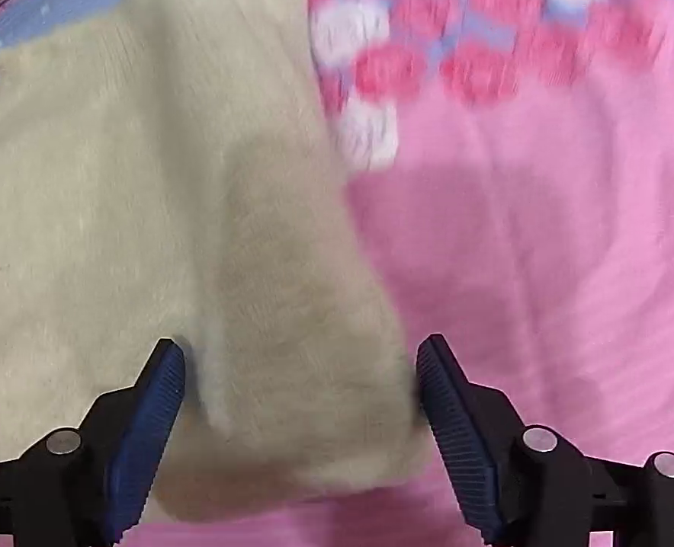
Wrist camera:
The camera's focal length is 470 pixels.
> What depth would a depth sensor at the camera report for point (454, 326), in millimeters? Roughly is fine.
142 millimeters
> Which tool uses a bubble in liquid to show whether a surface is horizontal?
A spirit level
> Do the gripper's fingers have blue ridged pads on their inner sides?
Yes, the inner sides of the fingers have blue ridged pads.
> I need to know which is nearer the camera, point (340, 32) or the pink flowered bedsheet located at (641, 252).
the pink flowered bedsheet located at (641, 252)
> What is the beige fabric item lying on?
It is lying on a pink fabric with a flower pattern.
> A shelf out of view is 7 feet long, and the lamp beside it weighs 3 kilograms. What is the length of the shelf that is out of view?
The shelf is 7 feet long.
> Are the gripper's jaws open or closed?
The gripper's jaws are open.
